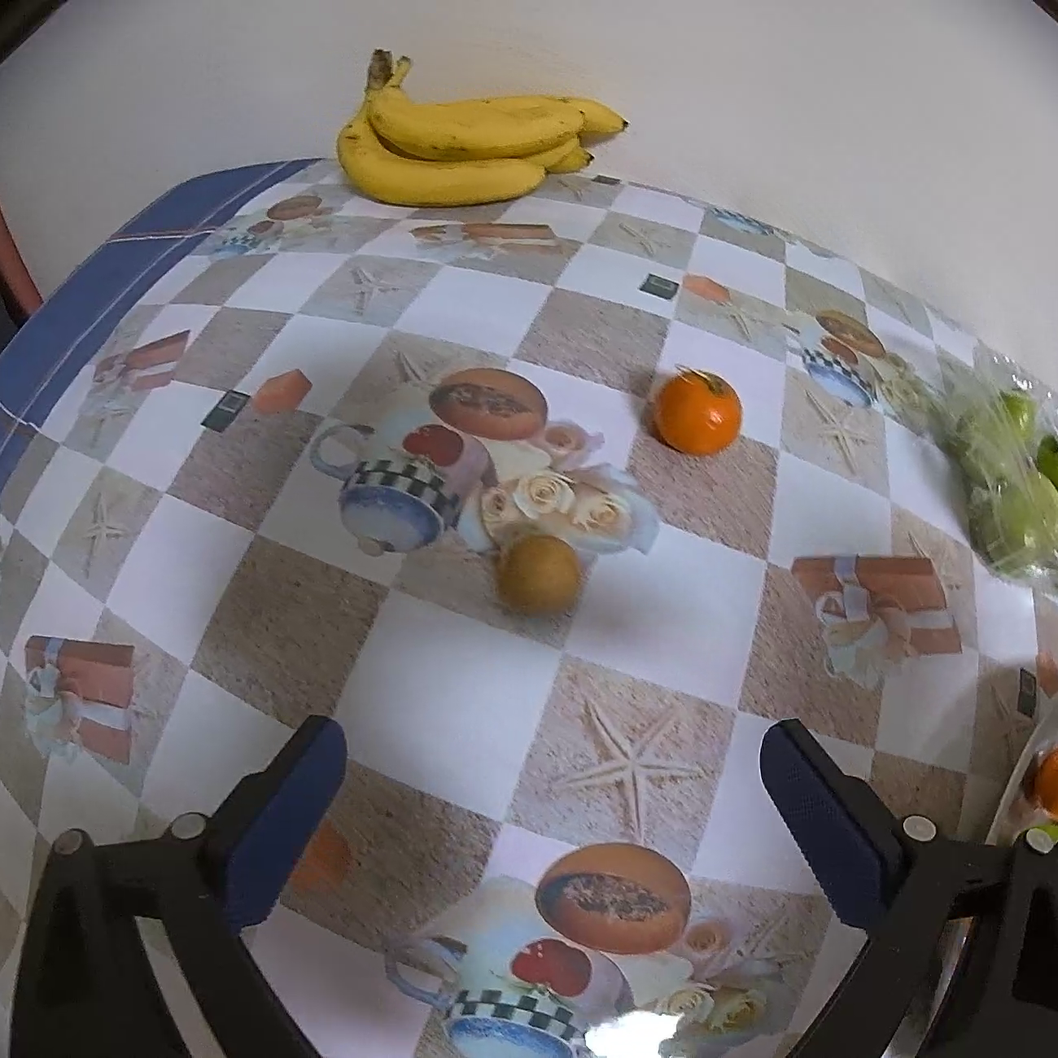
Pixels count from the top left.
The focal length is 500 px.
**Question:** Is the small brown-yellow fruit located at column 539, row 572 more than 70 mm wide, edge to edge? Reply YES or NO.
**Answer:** NO

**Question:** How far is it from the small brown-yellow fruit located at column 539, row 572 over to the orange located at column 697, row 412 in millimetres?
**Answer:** 90 mm

